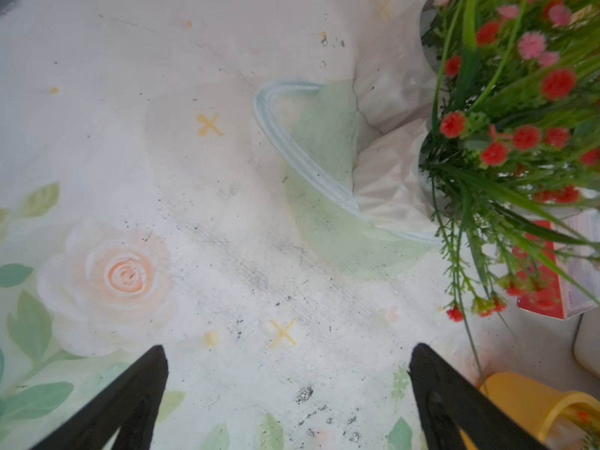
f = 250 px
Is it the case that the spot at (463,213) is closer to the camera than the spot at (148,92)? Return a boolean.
true
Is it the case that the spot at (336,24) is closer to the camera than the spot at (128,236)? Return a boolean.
false
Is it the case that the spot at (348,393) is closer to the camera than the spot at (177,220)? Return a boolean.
false
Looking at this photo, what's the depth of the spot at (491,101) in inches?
4.7
